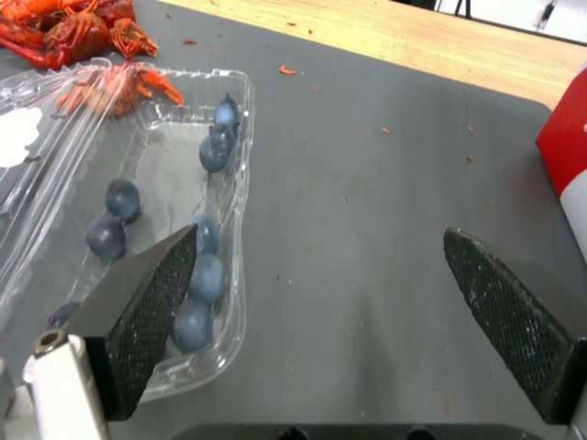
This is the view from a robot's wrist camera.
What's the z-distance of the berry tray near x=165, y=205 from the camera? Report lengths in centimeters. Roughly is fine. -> About 20 centimeters
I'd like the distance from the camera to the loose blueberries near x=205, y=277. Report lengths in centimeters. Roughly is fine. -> About 15 centimeters
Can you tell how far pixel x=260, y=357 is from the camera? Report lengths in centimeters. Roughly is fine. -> About 15 centimeters
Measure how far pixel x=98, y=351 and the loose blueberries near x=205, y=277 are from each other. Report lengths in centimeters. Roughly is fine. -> About 8 centimeters
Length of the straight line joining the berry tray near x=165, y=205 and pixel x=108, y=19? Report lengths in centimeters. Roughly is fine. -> About 22 centimeters
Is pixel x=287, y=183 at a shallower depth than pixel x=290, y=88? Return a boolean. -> True
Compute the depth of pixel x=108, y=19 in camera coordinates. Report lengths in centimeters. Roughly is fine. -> About 31 centimeters
